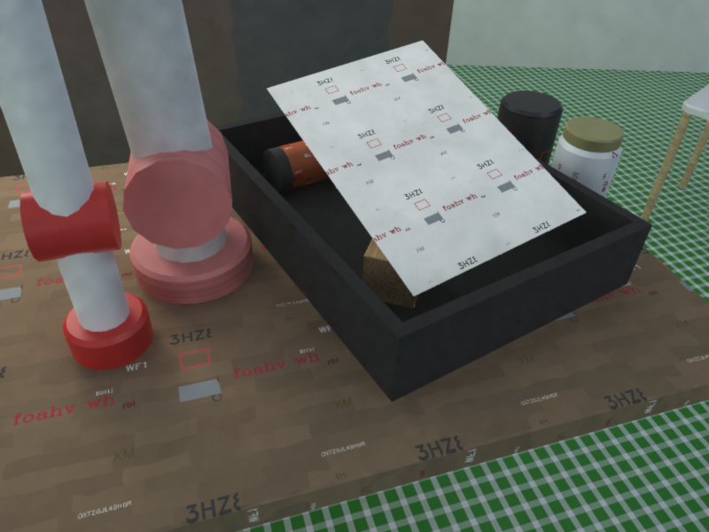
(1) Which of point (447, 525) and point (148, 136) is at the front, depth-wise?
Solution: Point (148, 136) is in front.
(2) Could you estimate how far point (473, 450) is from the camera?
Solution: It's 45.0 centimeters away.
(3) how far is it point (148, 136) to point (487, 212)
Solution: 31.9 centimeters
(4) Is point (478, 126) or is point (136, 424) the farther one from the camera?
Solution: Point (478, 126) is the farther one.
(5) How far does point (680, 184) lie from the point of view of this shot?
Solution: It's about 233.4 centimeters away.
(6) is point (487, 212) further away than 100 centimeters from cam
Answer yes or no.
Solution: no
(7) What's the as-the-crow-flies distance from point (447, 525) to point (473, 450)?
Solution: Looks like 86.8 centimeters.
